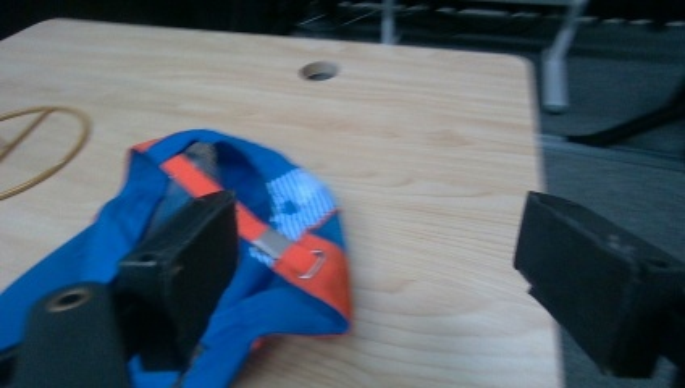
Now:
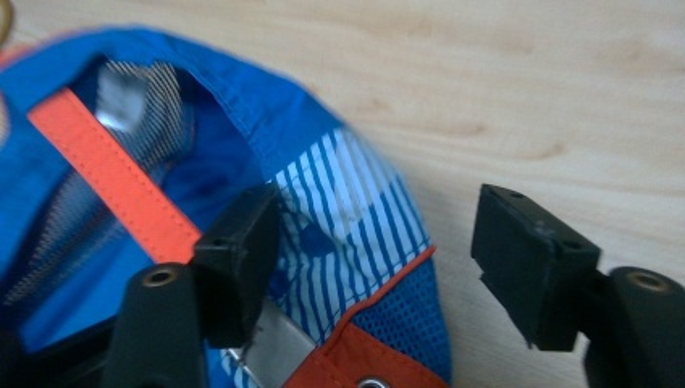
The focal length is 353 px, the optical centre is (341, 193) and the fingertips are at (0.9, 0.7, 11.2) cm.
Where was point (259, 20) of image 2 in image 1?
[250, 124]
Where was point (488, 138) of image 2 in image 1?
[376, 178]
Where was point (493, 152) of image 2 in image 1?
[377, 184]
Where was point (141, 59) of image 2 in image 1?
[211, 141]
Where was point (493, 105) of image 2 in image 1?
[379, 163]
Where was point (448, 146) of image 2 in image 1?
[356, 182]
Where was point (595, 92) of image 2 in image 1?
[427, 155]
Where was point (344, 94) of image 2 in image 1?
[303, 161]
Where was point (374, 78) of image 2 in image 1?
[318, 152]
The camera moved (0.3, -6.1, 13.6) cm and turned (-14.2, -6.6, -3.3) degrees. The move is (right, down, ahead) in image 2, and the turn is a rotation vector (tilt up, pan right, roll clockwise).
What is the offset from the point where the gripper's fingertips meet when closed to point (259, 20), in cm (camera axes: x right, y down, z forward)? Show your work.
In image 1: (250, 124)
Lens distortion: small
Corrected for the turn = (250, 124) rotated by (14.2, 6.6, 3.3) degrees = (294, 25)
Shift in x = 294 − 259 = 35 px
Pixels from centre = 294 − 341 = -47 px
Depth = (focal length × move right − pixels from centre × move ahead) / shift = (353 × 0.3 − (-47) × 13.6) / 35 = (105.9 − (-639.2)) / 35 = 745.1 / 35 = 21.3 cm
Right of the camera ≈ -5.0 cm
Down from the camera ≈ -10.6 cm
Offset = (right, down, depth) − fingertips = (-5.0, -10.6, 21.3) − (0.9, 0.7, 11.2) = (-5.9, -11.3, 10.1) cm
Is that point where the fingertips would close? no
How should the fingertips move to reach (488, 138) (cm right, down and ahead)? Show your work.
In image 1: (376, 178)
Lens distortion: small
Corrected for the turn = (376, 178) rotated by (14.2, 6.6, 3.3) degrees = (424, 90)
Shift in x = 424 − 488 = -64 px
Pixels from centre = 424 − 341 = 83 px
Depth = (focal length × move right − pixels from centre × move ahead) / shift = (353 × 0.3 − 83 × 13.6) / (-64) = (105.9 − 1128.8) / (-64) = -1022.9 / (-64) = 16.0 cm
Right of the camera = (x − centre x) × depth / focal length = (488 − 341) × 16.0 / 353 = 6.7 cm
Down from the camera = (y − centre y) × depth / focal length = (138 − 193) × 16.0 / 353 = -2.5 cm
Offset = (right, down, depth) − fingertips = (6.7, -2.5, 16.0) − (0.9, 0.7, 11.2) = (5.8, -3.2, 4.8) cm
Is that point where the fingertips would close? no
